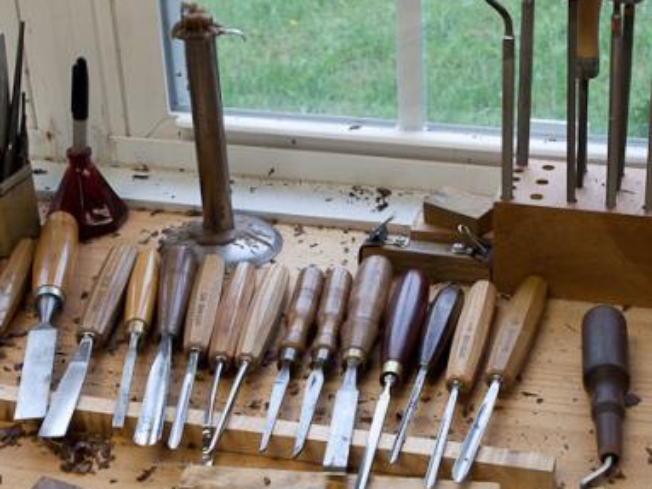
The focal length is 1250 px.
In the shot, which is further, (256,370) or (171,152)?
(171,152)

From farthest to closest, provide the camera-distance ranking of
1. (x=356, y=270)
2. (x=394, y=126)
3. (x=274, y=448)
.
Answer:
(x=394, y=126)
(x=356, y=270)
(x=274, y=448)

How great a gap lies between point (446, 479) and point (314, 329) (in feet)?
0.73

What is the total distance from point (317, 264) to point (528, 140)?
0.25 meters

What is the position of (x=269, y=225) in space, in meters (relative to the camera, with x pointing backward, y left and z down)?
(-1.35, 0.06, -0.02)

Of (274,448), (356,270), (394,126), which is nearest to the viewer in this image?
(274,448)

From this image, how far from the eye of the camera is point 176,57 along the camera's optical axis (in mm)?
1460

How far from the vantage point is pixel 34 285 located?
121 cm

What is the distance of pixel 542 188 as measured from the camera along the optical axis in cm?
117

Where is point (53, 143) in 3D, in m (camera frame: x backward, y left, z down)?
(-1.51, 0.33, -0.12)

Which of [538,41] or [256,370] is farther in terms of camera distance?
[538,41]

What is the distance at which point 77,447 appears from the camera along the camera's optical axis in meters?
1.02

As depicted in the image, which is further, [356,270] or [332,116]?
[332,116]

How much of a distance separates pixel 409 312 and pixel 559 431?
0.17 meters

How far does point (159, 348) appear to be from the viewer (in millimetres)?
1126

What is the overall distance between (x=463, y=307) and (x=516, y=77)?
12.9 inches

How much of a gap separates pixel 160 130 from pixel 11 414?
51 cm

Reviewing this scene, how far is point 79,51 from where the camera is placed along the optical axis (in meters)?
1.45

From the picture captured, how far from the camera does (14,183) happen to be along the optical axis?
127 cm

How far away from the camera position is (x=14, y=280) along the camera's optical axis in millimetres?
1208

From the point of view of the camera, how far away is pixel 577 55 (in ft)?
3.68

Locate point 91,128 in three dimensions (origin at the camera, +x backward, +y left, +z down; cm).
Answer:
(-150, 28, -14)

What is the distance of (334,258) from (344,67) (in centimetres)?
25
